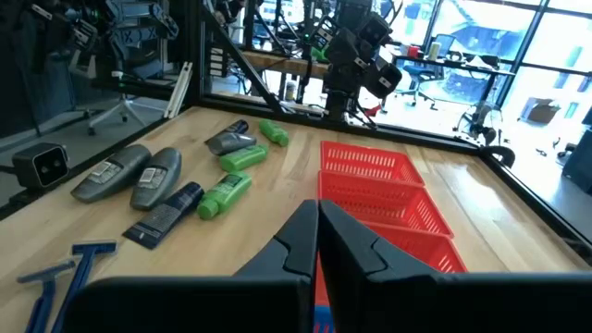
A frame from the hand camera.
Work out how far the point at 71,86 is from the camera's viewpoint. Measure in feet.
9.3ft
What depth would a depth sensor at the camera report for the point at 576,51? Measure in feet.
12.1ft
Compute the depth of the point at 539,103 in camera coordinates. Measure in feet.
13.0ft
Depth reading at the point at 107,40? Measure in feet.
2.3ft
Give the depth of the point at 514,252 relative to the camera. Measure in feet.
1.4ft
